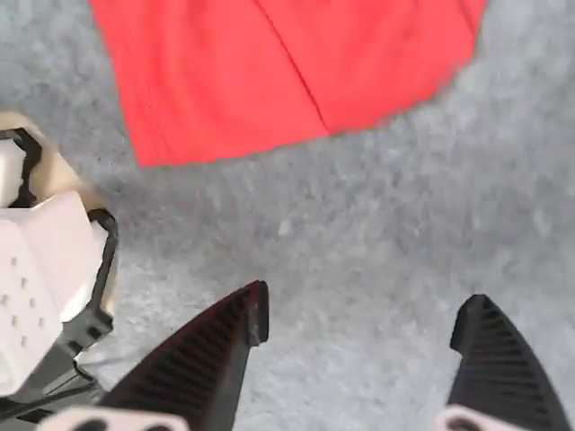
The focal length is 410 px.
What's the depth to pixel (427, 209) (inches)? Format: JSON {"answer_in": 9.1}
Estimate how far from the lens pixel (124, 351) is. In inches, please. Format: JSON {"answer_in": 10.4}
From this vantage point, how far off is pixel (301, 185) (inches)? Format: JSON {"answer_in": 8.7}
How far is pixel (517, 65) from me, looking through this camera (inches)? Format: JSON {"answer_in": 7.7}
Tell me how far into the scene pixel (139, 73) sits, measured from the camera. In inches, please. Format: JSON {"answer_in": 7.4}
